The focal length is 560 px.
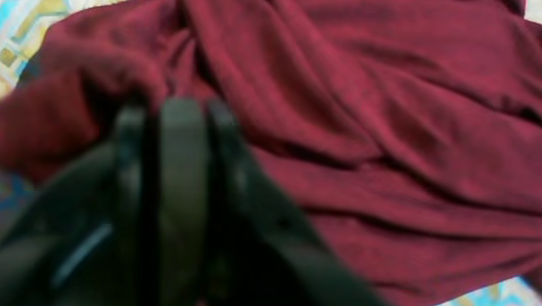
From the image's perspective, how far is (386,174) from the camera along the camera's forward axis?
12.34 inches

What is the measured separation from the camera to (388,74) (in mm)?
330

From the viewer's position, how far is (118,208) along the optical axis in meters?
0.09

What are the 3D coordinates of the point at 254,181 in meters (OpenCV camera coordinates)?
(-0.003, 0.005, 0.096)

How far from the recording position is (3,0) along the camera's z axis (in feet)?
0.80

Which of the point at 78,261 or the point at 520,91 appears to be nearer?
the point at 78,261

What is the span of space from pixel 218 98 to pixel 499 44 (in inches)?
8.17

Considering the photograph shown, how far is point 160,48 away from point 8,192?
103 millimetres

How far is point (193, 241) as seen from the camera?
9.5 cm

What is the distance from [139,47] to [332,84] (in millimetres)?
102

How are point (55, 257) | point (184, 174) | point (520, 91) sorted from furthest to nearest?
1. point (520, 91)
2. point (184, 174)
3. point (55, 257)

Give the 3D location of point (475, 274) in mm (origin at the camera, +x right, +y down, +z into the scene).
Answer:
(112, 69, 335)

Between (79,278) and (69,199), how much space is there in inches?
0.55

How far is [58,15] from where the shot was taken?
0.844 feet

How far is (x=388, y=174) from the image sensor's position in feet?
1.03

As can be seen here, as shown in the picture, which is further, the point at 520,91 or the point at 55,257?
the point at 520,91

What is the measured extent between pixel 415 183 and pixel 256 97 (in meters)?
0.10

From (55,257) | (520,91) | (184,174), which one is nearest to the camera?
(55,257)

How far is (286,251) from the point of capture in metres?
0.08

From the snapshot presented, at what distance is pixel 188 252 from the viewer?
9.5cm

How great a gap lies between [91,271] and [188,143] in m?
0.03

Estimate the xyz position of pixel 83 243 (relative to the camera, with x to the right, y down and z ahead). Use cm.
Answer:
(-2.8, 1.4, 8.0)
